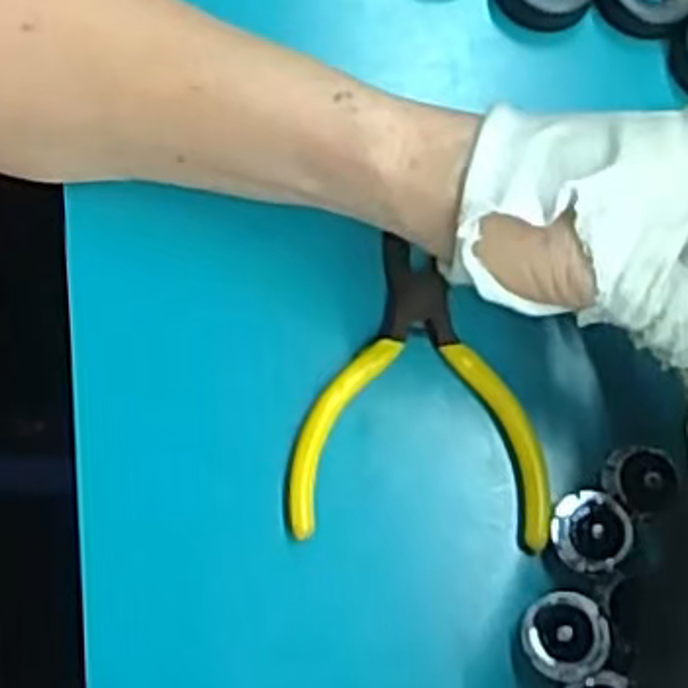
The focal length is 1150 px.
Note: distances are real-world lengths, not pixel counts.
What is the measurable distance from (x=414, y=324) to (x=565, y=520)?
0.078 meters

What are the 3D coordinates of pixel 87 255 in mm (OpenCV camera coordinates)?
(-90, -31, 396)

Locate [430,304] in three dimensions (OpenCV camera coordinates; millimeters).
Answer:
(29, -14, 390)

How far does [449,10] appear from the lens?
0.427 metres

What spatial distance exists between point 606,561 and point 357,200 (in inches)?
5.26

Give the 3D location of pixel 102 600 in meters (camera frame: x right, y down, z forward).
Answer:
(-0.078, 0.082, 0.377)

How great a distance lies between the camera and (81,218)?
1.296ft

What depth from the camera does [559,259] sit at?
1.031 ft

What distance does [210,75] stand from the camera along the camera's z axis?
1.102 ft

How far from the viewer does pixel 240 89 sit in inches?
13.16

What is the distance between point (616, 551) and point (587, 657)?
3.3 centimetres

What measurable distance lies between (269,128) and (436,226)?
2.27 inches

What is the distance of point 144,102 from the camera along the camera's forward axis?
0.343m

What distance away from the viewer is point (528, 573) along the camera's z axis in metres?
0.373

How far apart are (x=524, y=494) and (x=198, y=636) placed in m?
0.112

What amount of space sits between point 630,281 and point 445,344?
0.086m

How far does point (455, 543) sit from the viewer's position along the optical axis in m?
0.377

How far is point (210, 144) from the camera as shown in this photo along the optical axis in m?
0.347
